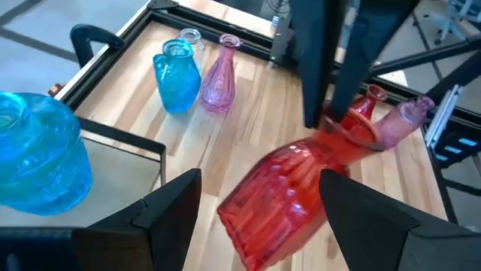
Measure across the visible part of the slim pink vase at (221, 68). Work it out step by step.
Actual span ≈ 14.5 cm
Edges: (213, 111), (229, 33)
Apparent span = √((229 − 213)² + (111 − 33)²) = 80 px
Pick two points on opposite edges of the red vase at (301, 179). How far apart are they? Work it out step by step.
Actual span ≈ 10.5 cm
Edges: (237, 251), (360, 115)
Apparent span = √((360 − 237)² + (251 − 115)²) = 183 px
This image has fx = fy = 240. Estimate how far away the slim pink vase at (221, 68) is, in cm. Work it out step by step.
Distance from the camera = focal length × actual span / apparent span = 240 × 14.5 / 80 = 43.5 cm
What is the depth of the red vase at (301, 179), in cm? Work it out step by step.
Distance from the camera = focal length × actual span / apparent span = 240 × 10.5 / 183 = 13.8 cm
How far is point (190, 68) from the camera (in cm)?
39.3
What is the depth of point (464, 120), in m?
0.659
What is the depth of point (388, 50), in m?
2.578
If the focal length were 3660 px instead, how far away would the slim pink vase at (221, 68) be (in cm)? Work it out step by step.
Distance from the camera = focal length × actual span / apparent span = 3660 × 14.5 / 80 = 663.4 cm
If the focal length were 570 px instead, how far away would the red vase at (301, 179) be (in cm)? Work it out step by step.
Distance from the camera = focal length × actual span / apparent span = 570 × 10.5 / 183 = 32.7 cm
